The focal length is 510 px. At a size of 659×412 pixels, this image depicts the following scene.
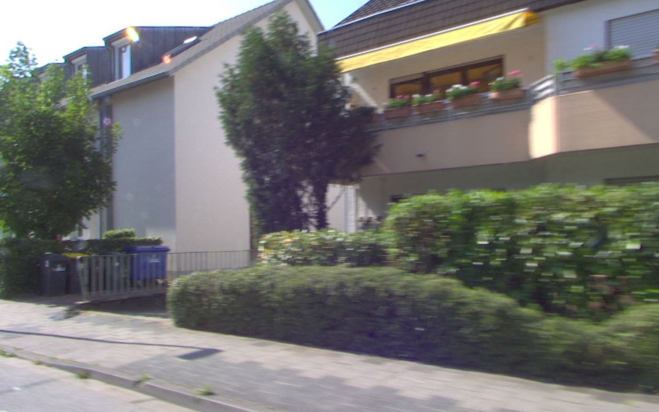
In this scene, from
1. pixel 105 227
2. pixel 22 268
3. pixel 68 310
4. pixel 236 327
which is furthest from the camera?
pixel 105 227

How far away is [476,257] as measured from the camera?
6.40 metres

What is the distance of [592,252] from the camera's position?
5.62 metres

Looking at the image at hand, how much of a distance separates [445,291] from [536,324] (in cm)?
97

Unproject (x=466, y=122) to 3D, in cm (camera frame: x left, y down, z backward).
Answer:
(-262, -153, -1003)

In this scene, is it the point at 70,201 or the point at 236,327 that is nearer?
the point at 236,327

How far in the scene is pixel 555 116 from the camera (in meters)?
8.56

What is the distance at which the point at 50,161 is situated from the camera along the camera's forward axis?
13773 mm

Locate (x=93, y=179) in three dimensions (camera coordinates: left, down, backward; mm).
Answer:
(7045, -760, -15107)

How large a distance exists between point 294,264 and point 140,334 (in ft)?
8.73

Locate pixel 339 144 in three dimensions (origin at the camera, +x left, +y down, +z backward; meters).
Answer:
(-0.20, -1.23, -10.88)

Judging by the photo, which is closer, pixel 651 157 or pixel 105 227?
pixel 651 157

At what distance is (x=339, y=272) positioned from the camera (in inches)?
258

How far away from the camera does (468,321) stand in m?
5.49

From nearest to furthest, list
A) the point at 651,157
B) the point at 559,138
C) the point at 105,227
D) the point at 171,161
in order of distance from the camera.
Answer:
the point at 559,138 < the point at 651,157 < the point at 171,161 < the point at 105,227

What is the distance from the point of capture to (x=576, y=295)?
5.71 metres

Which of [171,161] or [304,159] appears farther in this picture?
[171,161]

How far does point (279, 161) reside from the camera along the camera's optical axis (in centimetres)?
981

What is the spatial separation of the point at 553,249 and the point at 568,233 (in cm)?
25

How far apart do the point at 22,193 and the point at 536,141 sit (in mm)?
12181

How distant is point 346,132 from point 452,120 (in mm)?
2543

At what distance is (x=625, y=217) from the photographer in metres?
5.48

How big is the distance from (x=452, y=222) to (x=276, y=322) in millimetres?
2767
